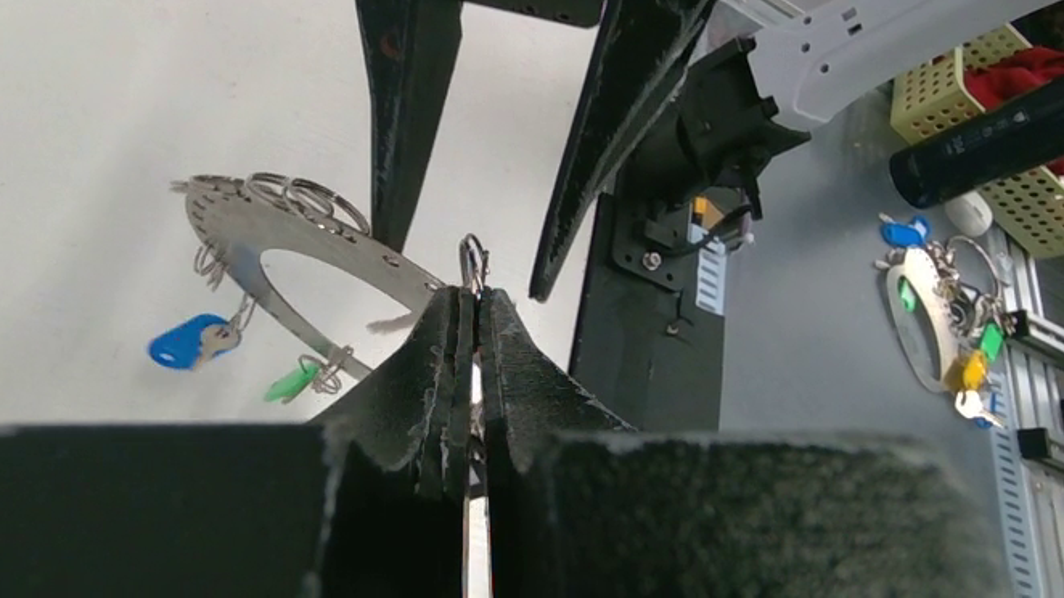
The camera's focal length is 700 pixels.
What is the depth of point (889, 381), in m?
0.626
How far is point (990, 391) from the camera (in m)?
0.677
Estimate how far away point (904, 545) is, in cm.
3.0
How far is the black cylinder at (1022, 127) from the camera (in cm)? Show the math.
Physical size ≈ 6.6 cm
Edge pixels: (1011, 100), (1038, 166)
Size in the image = sqrt((1038 - 1011)^2 + (166 - 100)^2) = 71 px
Distance = focal length * physical size / size in the image = 700 * 6.6 / 71 = 65.1 cm
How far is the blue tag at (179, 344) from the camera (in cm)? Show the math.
Physical size ≈ 3.4 cm
Edge pixels: (163, 365), (204, 314)
Size in the image = sqrt((204 - 163)^2 + (365 - 314)^2) = 65 px
Distance = focal length * physical size / size in the image = 700 * 3.4 / 65 = 36.6 cm
